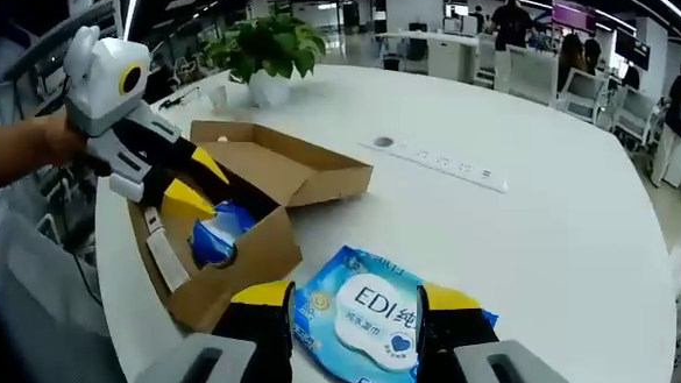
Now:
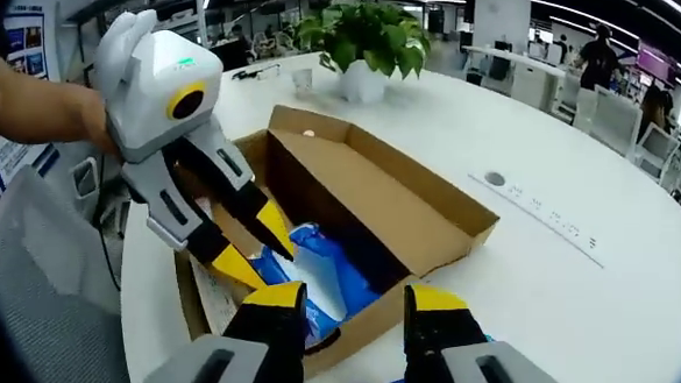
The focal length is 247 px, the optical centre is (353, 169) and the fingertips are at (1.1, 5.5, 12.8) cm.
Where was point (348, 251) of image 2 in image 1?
[251, 211]
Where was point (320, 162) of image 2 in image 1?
[233, 159]
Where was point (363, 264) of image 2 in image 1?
[258, 214]
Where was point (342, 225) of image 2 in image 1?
[248, 196]
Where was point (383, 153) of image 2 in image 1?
[281, 141]
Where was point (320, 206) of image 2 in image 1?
[231, 186]
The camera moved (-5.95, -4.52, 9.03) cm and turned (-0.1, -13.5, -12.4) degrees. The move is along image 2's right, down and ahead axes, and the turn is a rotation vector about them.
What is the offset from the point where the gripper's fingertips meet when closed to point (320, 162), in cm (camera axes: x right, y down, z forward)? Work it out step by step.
In image 1: (233, 159)
Lens distortion: too large to triangulate
Estimated depth ≈ 29.4 cm
Right of the camera = (x − centre x) × depth / focal length = (320 − 353) × 29.4 / 247 = -3.9 cm
Down from the camera = (y − centre y) × depth / focal length = (162 − 169) × 29.4 / 247 = -0.8 cm
Offset = (right, down, depth) − fingertips = (-3.9, -0.8, 29.4) − (1.1, 5.5, 12.8) = (-5.0, -6.3, 16.6) cm
If I closed now, would that point be between the fingertips? no
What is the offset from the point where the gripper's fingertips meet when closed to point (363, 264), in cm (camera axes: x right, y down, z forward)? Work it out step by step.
In image 1: (258, 214)
Lens distortion: small
With the camera's turn undone = (258, 214) rotated by (0.1, 13.5, 12.4) degrees = (313, 197)
Disparity in y = 197 − 264 = -67 px
Pixels from centre = 197 − 169 = 28 px
Depth = (focal length × move down − pixels from centre × move ahead) / disparity = (247 × (-4.52) − 28 × 9.03) / (-67) = (-1116.44 − 252.84) / (-67) = -1369.28 / (-67) = 20.4 cm
Right of the camera ≈ 0.9 cm
Down from the camera ≈ 8.3 cm
Offset = (right, down, depth) − fingertips = (0.9, 8.3, 20.4) − (1.1, 5.5, 12.8) = (-0.2, 2.8, 7.6) cm
If I closed now, would that point be between the fingertips? no
